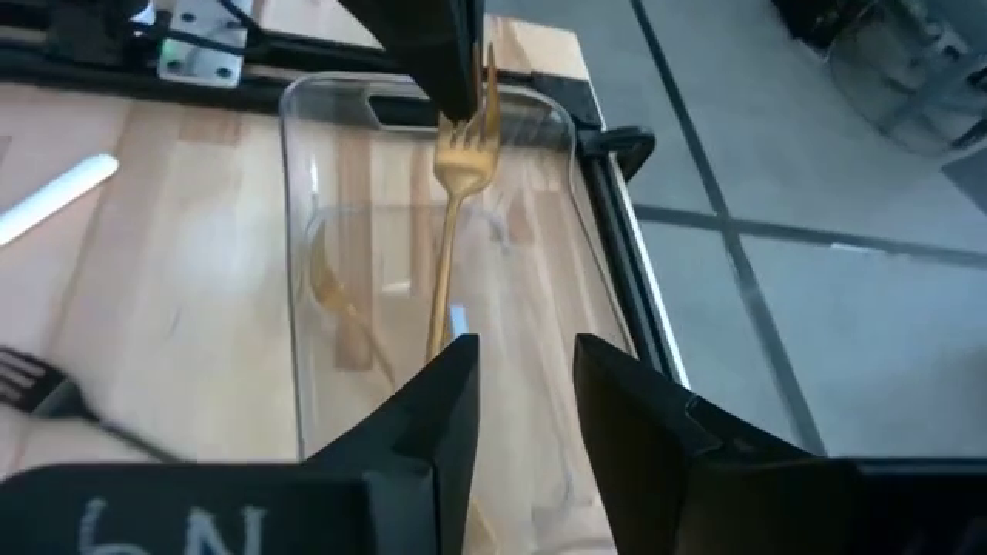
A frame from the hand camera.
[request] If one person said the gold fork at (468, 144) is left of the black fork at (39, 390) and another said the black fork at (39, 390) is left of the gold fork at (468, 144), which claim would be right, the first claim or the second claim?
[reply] the second claim
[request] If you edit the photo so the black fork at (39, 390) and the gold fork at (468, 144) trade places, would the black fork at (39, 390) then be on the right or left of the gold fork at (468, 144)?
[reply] right
